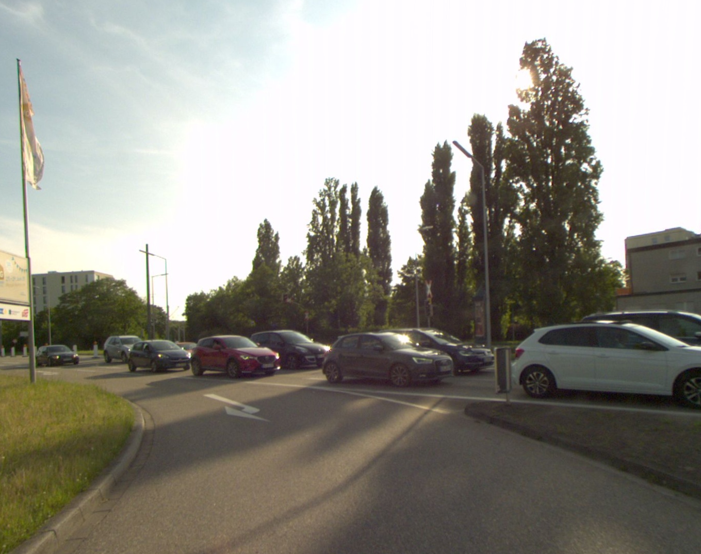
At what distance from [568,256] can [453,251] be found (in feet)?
61.9

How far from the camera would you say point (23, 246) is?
52.5 ft

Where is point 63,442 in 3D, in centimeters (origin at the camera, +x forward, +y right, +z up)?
(649, -415, -239)

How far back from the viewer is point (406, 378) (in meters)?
11.4

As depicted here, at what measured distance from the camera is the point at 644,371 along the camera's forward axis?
7673mm

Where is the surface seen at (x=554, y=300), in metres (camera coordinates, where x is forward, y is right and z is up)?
(45.87, 19.77, -2.44)

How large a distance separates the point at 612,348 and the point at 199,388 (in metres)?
11.5

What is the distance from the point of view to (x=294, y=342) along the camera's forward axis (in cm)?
2080

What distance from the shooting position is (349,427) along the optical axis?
7833 mm

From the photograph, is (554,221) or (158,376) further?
(554,221)

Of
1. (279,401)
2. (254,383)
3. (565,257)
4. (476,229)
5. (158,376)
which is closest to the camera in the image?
(279,401)

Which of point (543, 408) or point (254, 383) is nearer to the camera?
point (543, 408)

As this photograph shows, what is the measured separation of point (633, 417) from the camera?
7.61 metres

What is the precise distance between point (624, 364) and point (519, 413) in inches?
80.5

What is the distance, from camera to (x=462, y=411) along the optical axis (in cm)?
867

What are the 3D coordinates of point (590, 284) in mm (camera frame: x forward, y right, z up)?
(48019, 24304, -1014)

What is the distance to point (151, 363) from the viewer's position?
20.7 metres

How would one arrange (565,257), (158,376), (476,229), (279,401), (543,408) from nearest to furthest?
(543,408), (279,401), (158,376), (565,257), (476,229)

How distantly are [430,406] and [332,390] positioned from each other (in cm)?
398

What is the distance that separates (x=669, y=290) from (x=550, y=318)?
25339mm

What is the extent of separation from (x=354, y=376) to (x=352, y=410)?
325 cm

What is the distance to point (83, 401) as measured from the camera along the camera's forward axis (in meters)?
11.2

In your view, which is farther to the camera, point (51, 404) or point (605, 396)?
point (51, 404)
